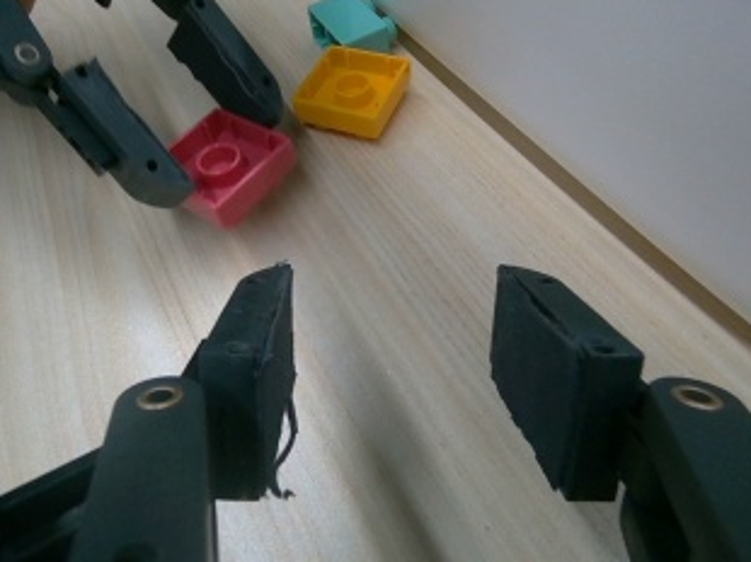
<question>What's the grasp width for the orange-yellow square brick in cm?</question>
<answer>About 3.4 cm</answer>
